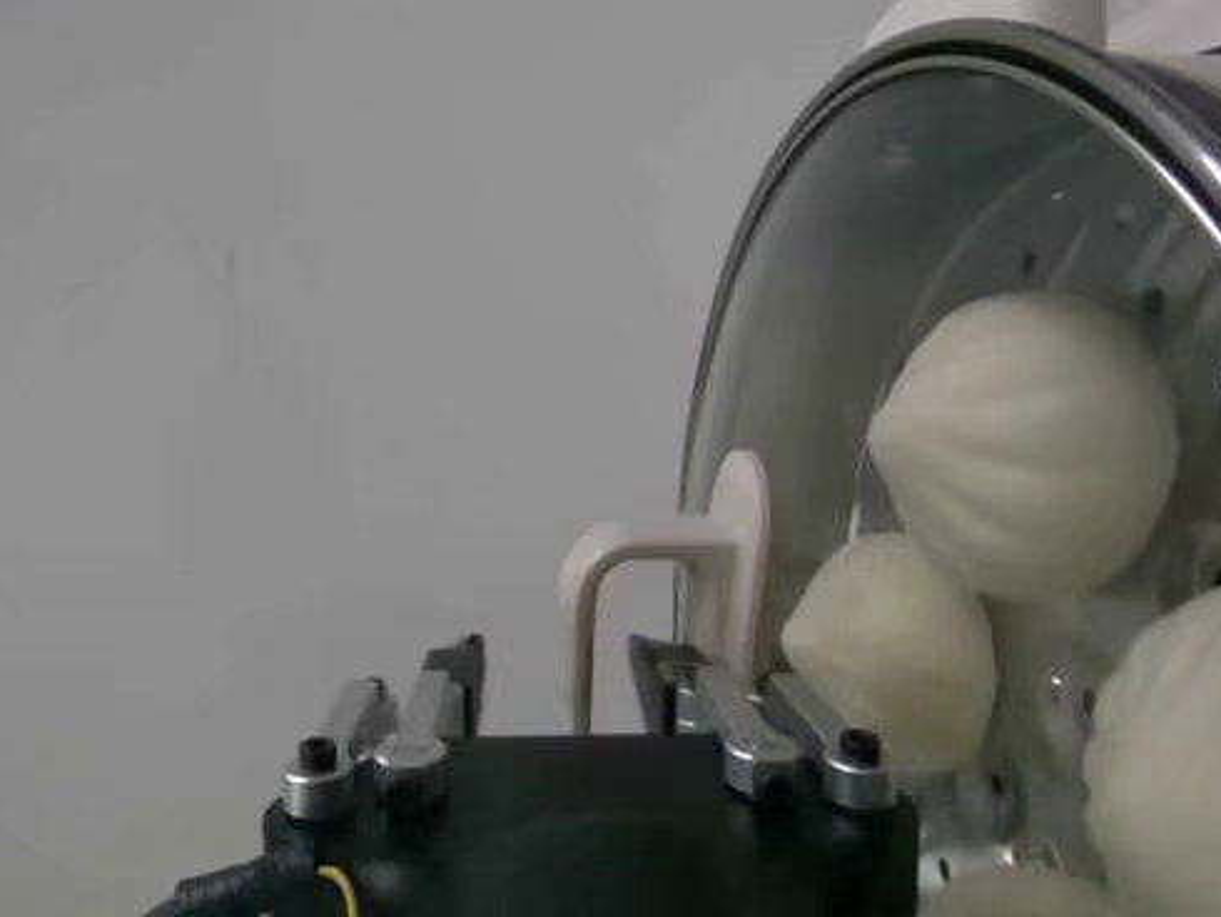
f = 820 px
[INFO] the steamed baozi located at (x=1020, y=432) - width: 6.8 cm
